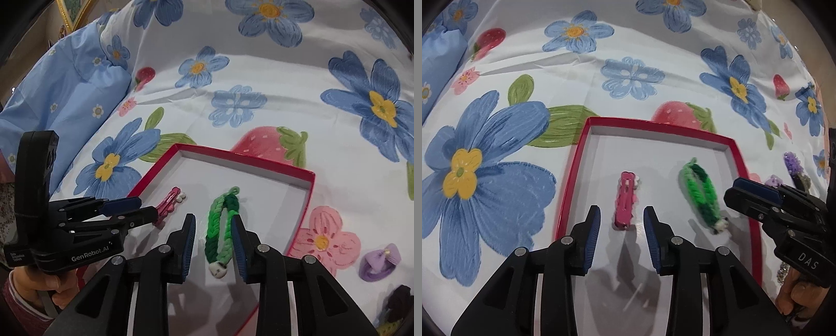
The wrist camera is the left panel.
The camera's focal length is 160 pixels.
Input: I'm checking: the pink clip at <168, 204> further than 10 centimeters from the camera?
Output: Yes
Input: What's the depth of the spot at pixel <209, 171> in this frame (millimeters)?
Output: 218 millimeters
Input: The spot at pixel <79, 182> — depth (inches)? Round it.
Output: 13 inches
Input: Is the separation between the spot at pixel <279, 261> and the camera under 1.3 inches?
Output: No
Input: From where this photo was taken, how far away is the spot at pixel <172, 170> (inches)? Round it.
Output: 10 inches
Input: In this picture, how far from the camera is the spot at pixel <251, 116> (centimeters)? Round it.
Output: 24 centimeters
